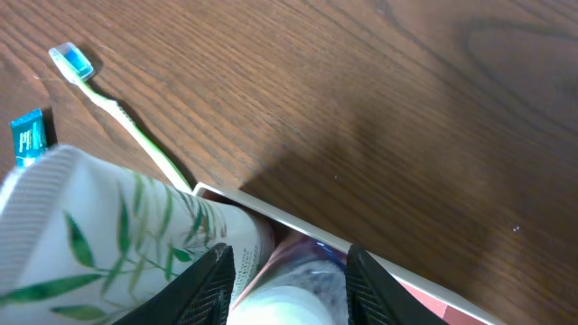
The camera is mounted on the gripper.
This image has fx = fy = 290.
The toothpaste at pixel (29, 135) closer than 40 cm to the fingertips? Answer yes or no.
yes
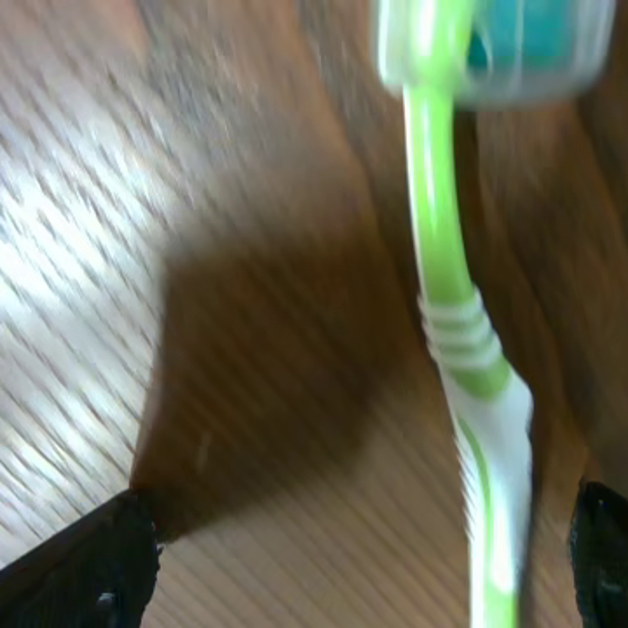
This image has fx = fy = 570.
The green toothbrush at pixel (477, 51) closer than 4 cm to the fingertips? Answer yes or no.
no
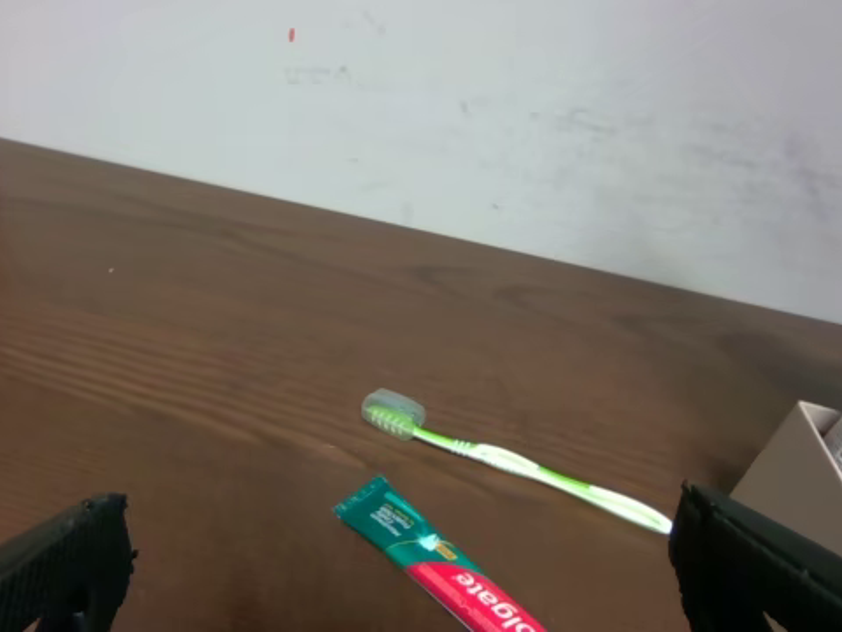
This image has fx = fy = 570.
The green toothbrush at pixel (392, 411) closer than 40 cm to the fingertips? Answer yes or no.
yes
